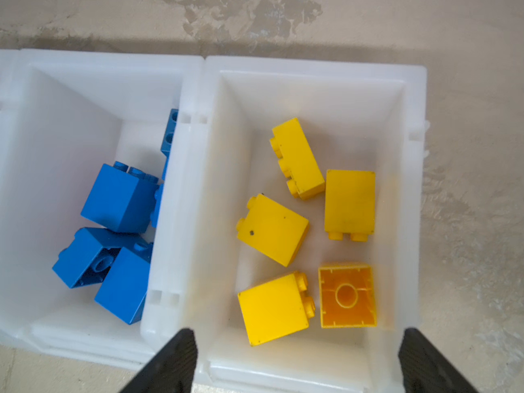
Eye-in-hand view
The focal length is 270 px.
If a vertical crop line were drawn between the yellow brick located at x=290, y=146 and the blue brick located at x=85, y=260, which side, left or right, should you keep to retain the yellow brick located at x=290, y=146? -> Right.
To crop away whatever lies beyond the small blue lego located at x=121, y=200, on the side opposite the yellow brick located at x=290, y=146, which edge of the image would you trim, left or right? -> Left.
Stitching this image onto the left end of a panorama, would the blue brick located at x=85, y=260 sit nearer the stitch line than the far edge? -> No.
If someone blew on the small blue lego located at x=121, y=200 from the side facing the middle of the photo, which way would it drift in the image, right or left? -> Left.
